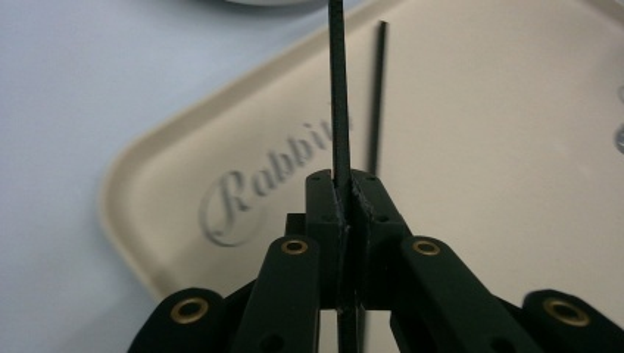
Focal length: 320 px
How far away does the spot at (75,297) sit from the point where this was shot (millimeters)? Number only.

132

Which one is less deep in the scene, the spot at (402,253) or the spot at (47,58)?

spot at (402,253)

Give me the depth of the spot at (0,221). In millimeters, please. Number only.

140

